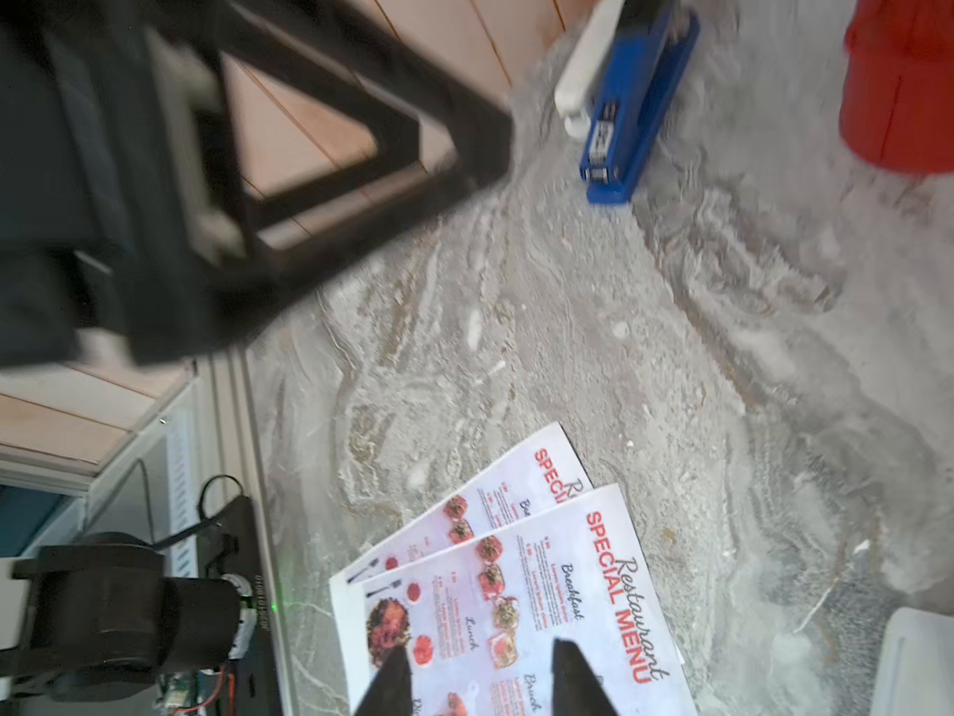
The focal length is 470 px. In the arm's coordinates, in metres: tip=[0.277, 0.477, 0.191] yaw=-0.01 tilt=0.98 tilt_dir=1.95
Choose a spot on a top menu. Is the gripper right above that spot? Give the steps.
Top menu: pixel (524, 644)
Spot straight below the gripper: (659, 644)
Offset right in the image ≈ -0.075 m
Offset up in the image ≈ -0.002 m
Image right, in the arm's axes = (cos(yaw), sin(yaw)) = (cos(-0.01), sin(-0.01)) = (1.000, -0.010)
Image up, in the arm's axes = (-sin(yaw), cos(yaw)) = (0.010, 1.000)
Move = offset right × image right + offset up × image up = -0.075 × (1.000, -0.010) + (-0.002) × (0.010, 1.000) = (-0.075, -0.001) m
Target = tip + move = (0.277, 0.477) + (-0.075, -0.001) = (0.202, 0.476) m
Length of the move = √((-0.075)² + (-0.001)²) = 0.075 m
Lined up (within 0.02 m)? 0.075 ≥ 0.02, so no
